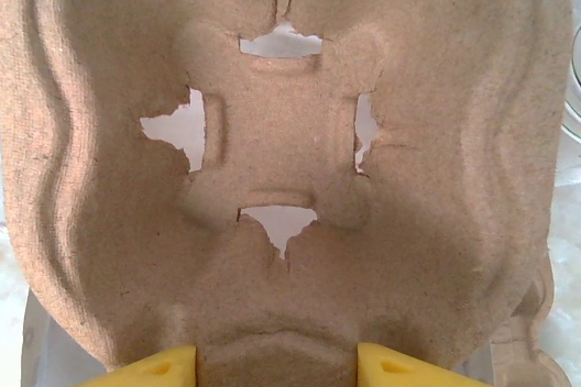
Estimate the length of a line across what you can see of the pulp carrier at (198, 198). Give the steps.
Real size ≈ 10.2 cm
Edges: (5, 201), (551, 193)
Size in the image = √((551 - 5)² + (201 - 193)²) = 546 px
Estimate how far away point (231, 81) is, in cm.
11.2
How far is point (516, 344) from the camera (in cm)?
29.3
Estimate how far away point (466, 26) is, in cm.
8.2
